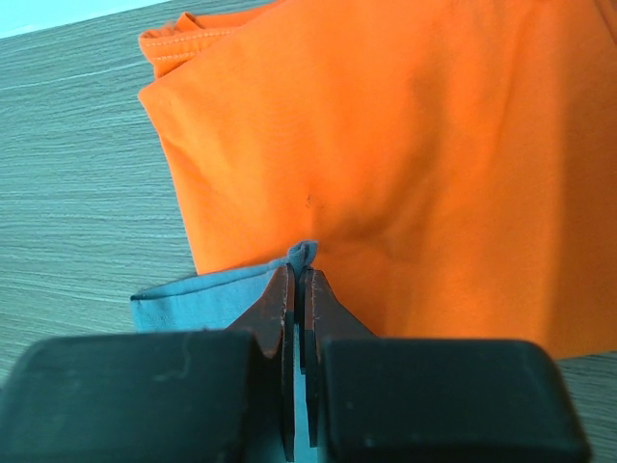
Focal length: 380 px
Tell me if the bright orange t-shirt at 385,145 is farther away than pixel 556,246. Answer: Yes
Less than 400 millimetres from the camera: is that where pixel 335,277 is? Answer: Yes
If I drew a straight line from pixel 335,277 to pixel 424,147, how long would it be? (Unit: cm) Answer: About 7.7 centimetres
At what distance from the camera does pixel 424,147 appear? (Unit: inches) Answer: About 6.7 inches
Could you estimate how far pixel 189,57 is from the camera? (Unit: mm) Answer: About 214 millimetres
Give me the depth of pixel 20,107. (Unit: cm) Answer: About 30.8 centimetres
